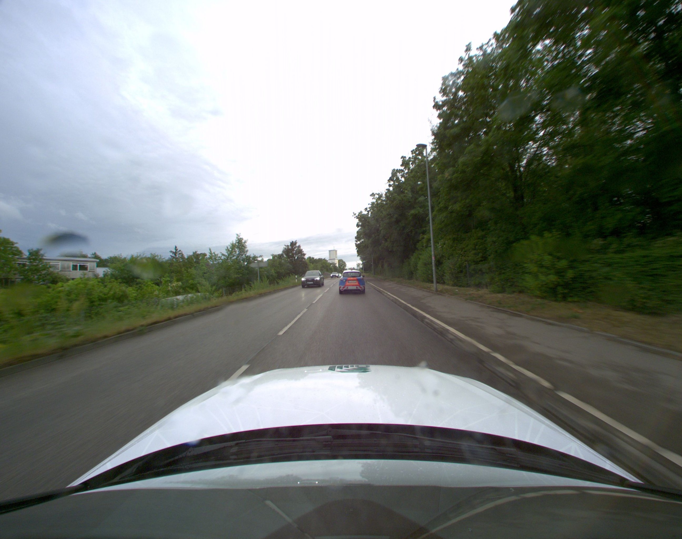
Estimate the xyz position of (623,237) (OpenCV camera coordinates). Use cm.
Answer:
(757, -83, 695)

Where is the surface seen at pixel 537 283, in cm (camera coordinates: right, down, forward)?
(582, 47, 773)

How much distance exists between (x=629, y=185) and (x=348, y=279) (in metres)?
12.0

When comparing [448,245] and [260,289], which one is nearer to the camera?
[448,245]

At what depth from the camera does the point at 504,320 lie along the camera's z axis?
6.24m

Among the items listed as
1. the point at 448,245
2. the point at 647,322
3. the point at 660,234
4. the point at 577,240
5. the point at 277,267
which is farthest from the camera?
the point at 277,267

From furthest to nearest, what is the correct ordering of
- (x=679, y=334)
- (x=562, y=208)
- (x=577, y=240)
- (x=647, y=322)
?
1. (x=562, y=208)
2. (x=577, y=240)
3. (x=647, y=322)
4. (x=679, y=334)

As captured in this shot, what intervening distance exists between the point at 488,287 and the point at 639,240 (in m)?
4.97

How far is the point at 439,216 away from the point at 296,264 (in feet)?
87.3

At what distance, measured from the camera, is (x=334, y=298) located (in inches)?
543

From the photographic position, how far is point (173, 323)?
794 cm

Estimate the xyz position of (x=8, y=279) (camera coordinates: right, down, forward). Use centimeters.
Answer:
(-5999, 204, 4539)

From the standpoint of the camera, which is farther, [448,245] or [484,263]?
[448,245]

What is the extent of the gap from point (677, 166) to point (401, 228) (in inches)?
777

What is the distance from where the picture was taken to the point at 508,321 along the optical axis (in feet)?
20.0

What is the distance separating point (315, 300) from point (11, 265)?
197 feet

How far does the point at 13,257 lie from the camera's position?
45828mm

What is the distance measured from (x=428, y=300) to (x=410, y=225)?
14.7 metres

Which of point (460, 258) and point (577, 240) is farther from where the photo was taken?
point (460, 258)

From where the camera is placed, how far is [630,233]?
732 cm

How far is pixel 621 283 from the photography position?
18.8 ft

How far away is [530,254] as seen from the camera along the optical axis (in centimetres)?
800

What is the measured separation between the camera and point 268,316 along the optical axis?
890 cm
